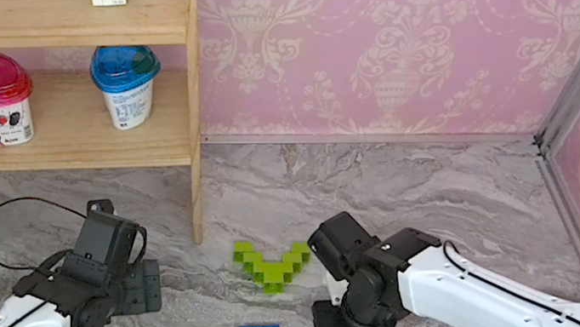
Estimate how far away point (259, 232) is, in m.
1.094
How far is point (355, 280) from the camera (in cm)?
67.9
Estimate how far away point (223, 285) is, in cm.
102.7
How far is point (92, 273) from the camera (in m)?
0.673
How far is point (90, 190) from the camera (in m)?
1.153
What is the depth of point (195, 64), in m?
0.778
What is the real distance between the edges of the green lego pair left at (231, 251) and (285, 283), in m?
0.100
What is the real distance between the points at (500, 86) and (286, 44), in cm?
41.7
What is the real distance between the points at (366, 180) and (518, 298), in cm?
63.9
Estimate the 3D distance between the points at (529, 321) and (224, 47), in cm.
72.0
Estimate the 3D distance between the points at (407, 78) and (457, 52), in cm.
9.3
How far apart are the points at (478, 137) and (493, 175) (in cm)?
12.0
